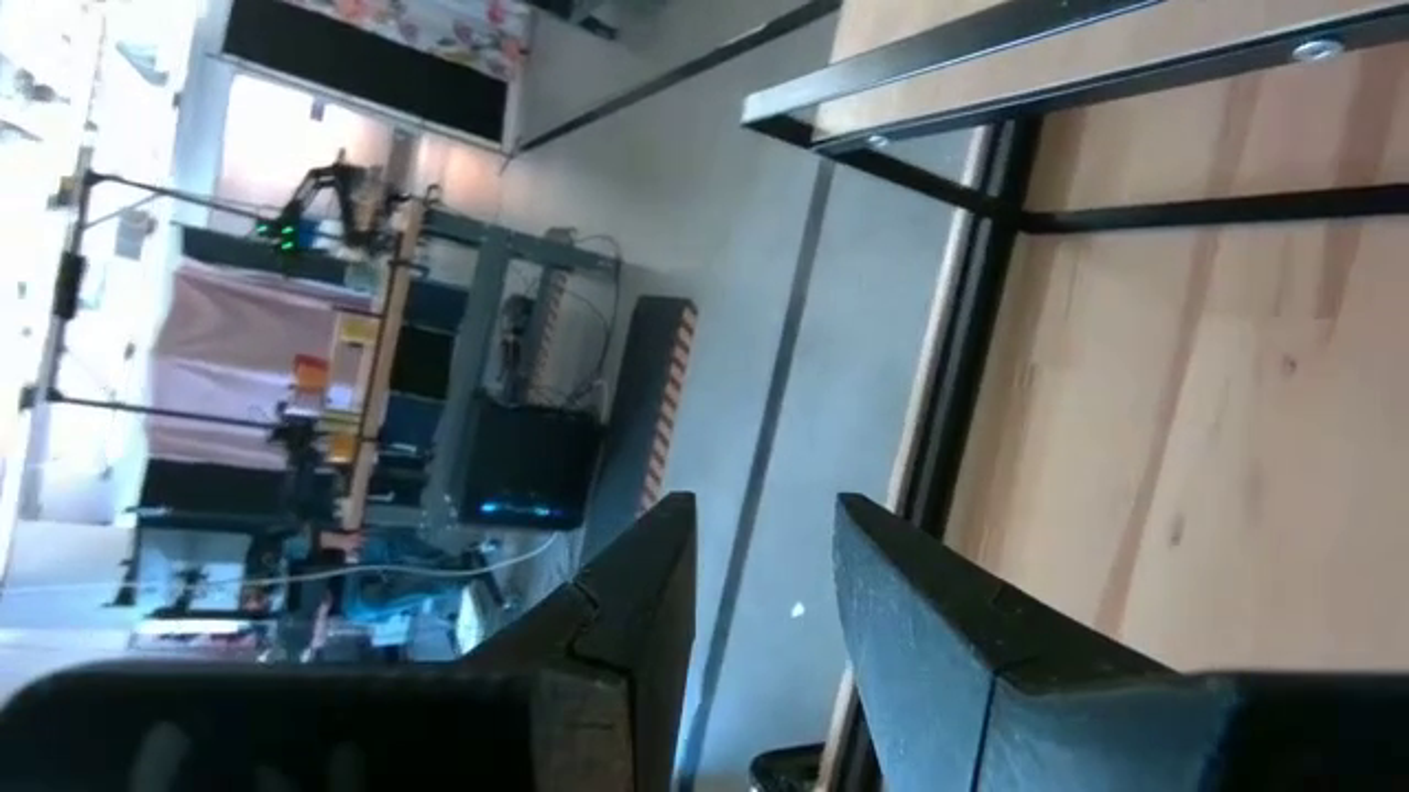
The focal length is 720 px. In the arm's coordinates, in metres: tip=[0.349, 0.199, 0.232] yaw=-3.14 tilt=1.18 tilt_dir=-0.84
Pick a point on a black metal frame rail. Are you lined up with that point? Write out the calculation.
Black metal frame rail: pixel (952, 394)
Going straight down, the gripper lands at: (1389, 619)
Offset right in the image ≈ -0.134 m
Offset up in the image ≈ 0.124 m
Image right, in the arm's axes = (cos(yaw), sin(yaw)) = (cos(-3.14), sin(-3.14)) = (-1.000, -0.002)
Image up, in the arm's axes = (-sin(yaw), cos(yaw)) = (0.002, -1.000)
Move = offset right · image right + offset up · image up = -0.134 · (-1.000, -0.002) + 0.124 · (0.002, -1.000) = (0.134, -0.124) m
Goal = tip + move = (0.349, 0.199) + (0.134, -0.124) = (0.483, 0.075) m
Length of the move = √(0.134² + (-0.124)²) = 0.183 m
Lined up (within 0.02 m)? 0.183 ≥ 0.02, so no
